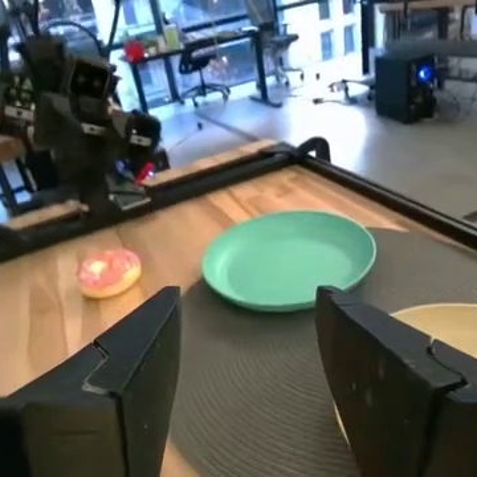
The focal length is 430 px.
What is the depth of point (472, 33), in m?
3.216
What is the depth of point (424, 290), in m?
0.433
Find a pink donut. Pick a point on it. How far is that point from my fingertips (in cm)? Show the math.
Where the fingertips would meet: pixel (257, 310), depth ~ 10.9 cm
Pink donut: pixel (109, 273), depth ~ 54.2 cm
Forward = object depth - fingertip depth = 54.2 - 10.9 = 43.3 cm
Right of the fingertips ~ -14.4 cm
Down from the fingertips ~ 2.8 cm
Straight-line distance = sqrt(forward**2 + right**2 + down**2) = sqrt(43.3**2 + (-14.4)**2 + 2.8**2) = 45.7 cm
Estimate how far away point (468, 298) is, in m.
0.412
